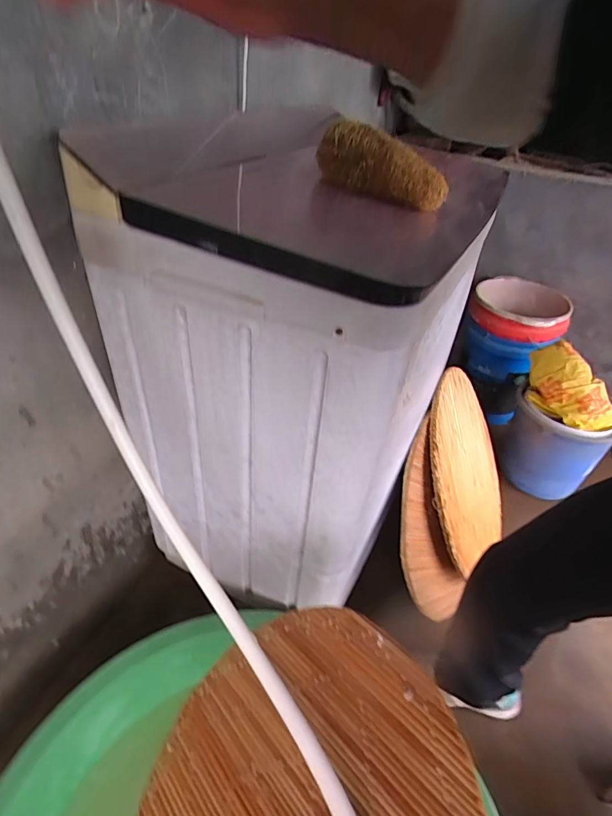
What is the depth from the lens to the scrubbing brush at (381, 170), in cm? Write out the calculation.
Edges: (318, 145), (448, 189)
True size parallel to the image plane ~ 20.0 cm
Size in the image = sqrt((448 - 318)**2 + (189 - 145)**2) = 137 px
Focal length ~ 440 px
Depth = focal length * true size / size in the image = 440 * 20.0 / 137 = 64.2 cm
